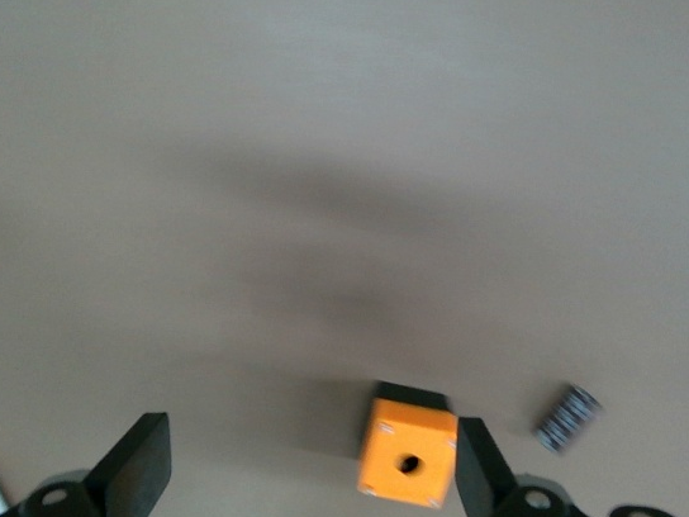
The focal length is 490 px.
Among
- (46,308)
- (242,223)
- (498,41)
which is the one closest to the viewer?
(498,41)

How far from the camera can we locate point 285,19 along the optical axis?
0.378m

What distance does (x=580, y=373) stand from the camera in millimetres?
462

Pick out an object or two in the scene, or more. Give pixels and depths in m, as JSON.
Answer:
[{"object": "small ribbed block", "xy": [568, 418], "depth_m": 0.457}]

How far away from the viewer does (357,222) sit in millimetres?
424

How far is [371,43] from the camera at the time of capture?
1.251 ft

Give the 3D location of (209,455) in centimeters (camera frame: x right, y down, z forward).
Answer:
(-13.6, 19.9, 49.8)

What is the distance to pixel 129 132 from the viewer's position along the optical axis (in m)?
0.405

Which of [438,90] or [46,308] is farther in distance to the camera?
[46,308]

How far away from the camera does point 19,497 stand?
519 mm

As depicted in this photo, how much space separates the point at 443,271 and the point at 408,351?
84 millimetres

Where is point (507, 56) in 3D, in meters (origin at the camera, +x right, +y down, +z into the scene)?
(0.129, -0.160, 0.382)

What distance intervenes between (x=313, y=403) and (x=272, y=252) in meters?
0.155

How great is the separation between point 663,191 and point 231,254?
0.376m

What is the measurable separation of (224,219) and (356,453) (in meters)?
0.265

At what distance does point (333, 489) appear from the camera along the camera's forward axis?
0.507m

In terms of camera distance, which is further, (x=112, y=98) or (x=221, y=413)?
(x=221, y=413)

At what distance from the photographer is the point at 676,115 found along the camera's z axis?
0.392 metres
